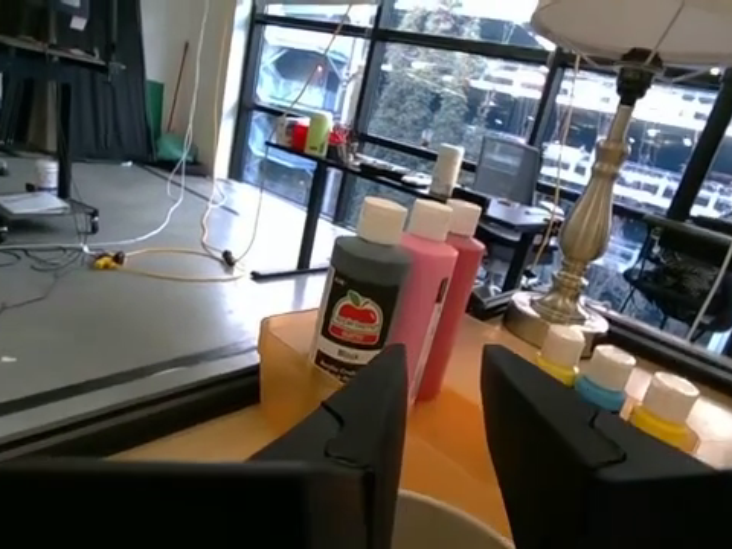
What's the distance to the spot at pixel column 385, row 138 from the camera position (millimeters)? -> 3807 mm
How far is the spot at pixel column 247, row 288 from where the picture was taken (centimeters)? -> 267.0 cm
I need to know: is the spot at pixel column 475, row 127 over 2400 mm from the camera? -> yes
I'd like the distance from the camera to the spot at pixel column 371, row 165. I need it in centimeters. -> 239.6 cm
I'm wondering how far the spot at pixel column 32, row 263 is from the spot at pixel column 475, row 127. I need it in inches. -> 106.4 in
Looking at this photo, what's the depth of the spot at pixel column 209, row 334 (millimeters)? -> 2137 mm
